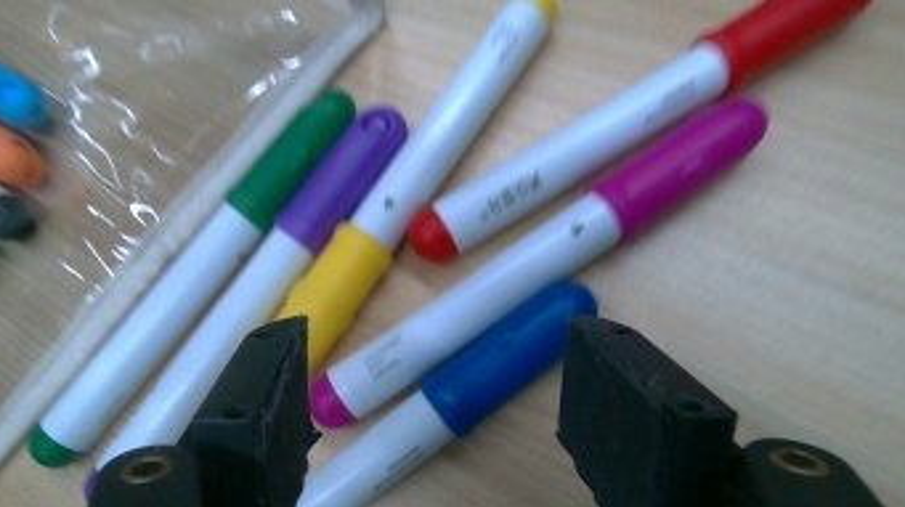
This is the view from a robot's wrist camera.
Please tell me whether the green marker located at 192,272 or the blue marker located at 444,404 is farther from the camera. green marker
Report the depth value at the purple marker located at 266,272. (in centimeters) 16
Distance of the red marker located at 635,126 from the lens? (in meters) 0.15
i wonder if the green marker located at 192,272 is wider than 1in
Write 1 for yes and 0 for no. 0
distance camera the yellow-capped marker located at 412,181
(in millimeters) 155
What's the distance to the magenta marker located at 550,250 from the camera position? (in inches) 6
